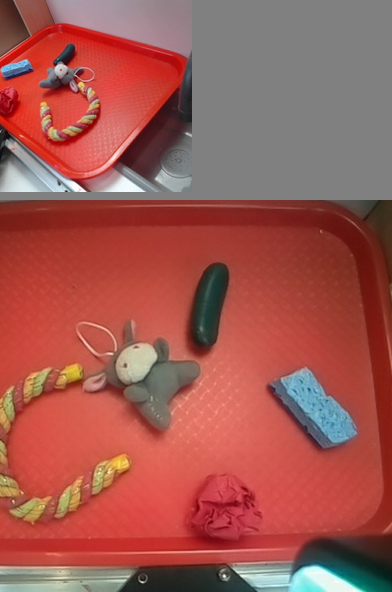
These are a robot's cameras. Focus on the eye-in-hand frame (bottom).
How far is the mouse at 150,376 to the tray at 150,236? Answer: Around 142 millimetres
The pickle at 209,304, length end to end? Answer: Around 72 millimetres
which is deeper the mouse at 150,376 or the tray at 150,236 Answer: The tray
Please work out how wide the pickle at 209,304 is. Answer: Around 24 millimetres
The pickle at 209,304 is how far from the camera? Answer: Around 295 millimetres
